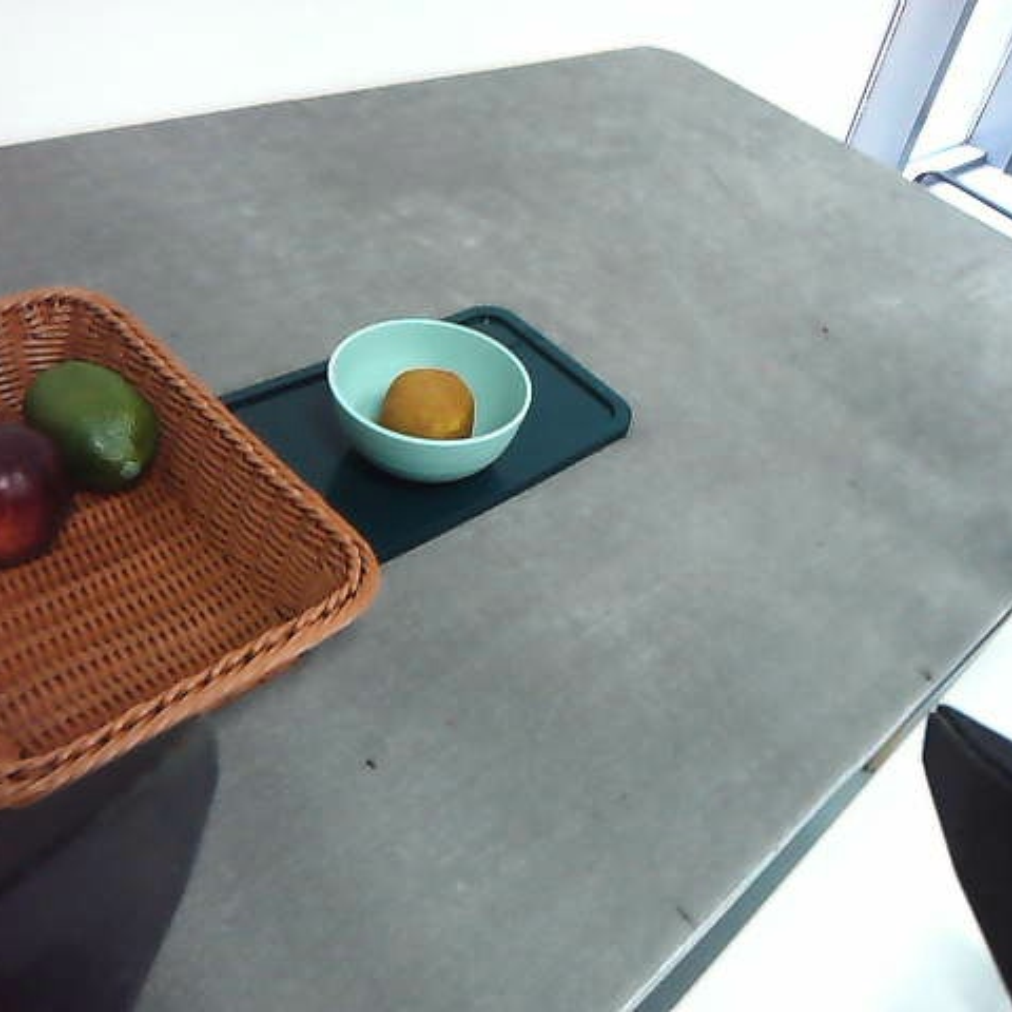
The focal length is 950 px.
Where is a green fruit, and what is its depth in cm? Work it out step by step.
Pixel: (83, 405)
Edges: (52, 367), (137, 475)
Size in the image = sqrt((137 - 52)**2 + (475 - 367)**2) = 137 px
Physical size ~ 7.3 cm
Depth = focal length * physical size / size in the image = 950 * 7.3 / 137 = 50.6 cm
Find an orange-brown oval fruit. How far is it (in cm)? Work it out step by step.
Pixel: (429, 401)
Edges: (382, 404), (473, 404)
Size in the image = 473 - 382 = 91 px
Physical size ~ 5.4 cm
Depth = focal length * physical size / size in the image = 950 * 5.4 / 91 = 56.4 cm
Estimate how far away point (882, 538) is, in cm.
63.6
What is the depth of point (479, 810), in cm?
44.2
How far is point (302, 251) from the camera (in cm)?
74.3
